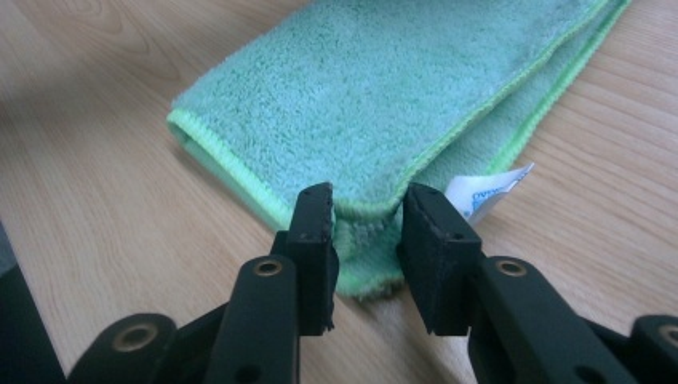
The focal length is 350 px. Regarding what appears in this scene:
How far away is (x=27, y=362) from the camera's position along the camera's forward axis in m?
0.112

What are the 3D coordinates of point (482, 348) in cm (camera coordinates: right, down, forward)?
(2.8, 3.0, 6.6)

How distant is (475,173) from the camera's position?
0.369 feet

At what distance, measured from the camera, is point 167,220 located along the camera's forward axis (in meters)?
0.136

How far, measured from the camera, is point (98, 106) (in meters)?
0.183

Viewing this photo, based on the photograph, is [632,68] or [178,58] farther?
[178,58]

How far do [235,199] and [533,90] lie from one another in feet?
0.410

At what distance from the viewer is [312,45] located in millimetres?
170

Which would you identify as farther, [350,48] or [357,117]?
[350,48]

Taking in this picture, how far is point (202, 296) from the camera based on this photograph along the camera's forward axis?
11.7 cm

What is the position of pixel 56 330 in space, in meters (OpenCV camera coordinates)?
(-0.096, 0.047, 0.117)

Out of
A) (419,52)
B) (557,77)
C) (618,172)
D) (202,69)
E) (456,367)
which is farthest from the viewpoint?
(202,69)

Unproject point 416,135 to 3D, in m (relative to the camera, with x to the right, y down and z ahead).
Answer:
(0.029, -0.021, 0.127)

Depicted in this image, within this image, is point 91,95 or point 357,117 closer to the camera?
point 357,117

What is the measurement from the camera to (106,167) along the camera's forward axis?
0.517 ft

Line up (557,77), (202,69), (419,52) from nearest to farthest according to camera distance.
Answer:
(557,77), (419,52), (202,69)

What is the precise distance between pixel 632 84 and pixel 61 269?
237 mm

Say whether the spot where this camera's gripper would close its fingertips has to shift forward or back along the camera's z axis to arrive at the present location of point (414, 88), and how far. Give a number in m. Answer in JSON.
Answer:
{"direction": "forward", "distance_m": 0.039}

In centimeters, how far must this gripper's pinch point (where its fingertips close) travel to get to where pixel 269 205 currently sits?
3.4

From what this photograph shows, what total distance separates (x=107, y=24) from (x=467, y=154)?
0.249 meters

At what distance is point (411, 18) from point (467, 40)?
1.24 inches

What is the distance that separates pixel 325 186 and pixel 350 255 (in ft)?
0.067

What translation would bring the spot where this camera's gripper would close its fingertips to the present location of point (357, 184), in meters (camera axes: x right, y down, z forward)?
(-0.003, -0.009, 0.001)

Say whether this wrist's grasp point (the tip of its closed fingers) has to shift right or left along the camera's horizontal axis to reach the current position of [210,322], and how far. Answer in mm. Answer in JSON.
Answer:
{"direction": "left", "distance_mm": 32}

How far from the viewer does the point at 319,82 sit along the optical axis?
158 millimetres

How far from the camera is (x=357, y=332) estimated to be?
10.4 cm

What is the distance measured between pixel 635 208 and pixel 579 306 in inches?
1.61
